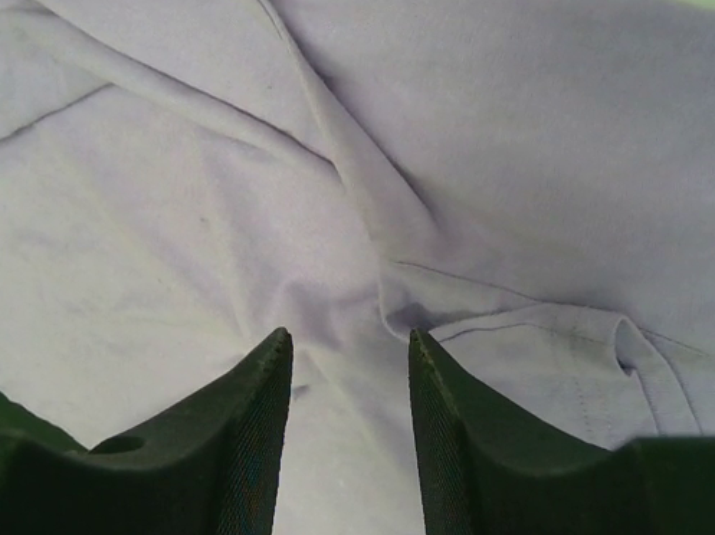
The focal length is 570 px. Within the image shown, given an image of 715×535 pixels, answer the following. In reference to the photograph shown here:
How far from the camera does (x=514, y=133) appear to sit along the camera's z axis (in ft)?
0.550

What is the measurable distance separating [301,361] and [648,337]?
0.459ft

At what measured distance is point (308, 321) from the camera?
0.232 metres

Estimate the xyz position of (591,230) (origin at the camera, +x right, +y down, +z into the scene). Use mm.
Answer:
(69, -11, 166)

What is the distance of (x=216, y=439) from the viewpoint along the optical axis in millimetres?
76

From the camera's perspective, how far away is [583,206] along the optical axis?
0.538 feet

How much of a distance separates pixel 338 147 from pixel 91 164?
0.504ft

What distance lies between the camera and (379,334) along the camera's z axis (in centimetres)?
21.8

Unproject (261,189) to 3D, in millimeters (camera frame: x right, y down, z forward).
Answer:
(-39, -31, 226)

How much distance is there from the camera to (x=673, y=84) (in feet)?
0.469

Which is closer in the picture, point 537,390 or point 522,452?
point 522,452

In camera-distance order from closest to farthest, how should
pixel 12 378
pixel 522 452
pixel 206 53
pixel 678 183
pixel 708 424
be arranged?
pixel 522 452 → pixel 678 183 → pixel 708 424 → pixel 206 53 → pixel 12 378

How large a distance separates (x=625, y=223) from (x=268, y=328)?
0.147 m

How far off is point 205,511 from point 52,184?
0.924 ft

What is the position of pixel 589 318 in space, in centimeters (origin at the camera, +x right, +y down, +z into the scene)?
(7.1, 1.6, 17.4)

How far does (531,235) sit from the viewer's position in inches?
6.93

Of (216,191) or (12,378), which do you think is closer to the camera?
(216,191)

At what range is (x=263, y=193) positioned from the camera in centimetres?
22.6

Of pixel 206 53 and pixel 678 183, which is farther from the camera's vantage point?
pixel 206 53

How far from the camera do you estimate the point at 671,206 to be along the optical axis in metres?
0.153

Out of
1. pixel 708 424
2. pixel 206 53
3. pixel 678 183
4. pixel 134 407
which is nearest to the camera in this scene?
pixel 678 183

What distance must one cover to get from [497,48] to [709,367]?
0.368ft

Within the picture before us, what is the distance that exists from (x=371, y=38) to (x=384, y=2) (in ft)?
0.037
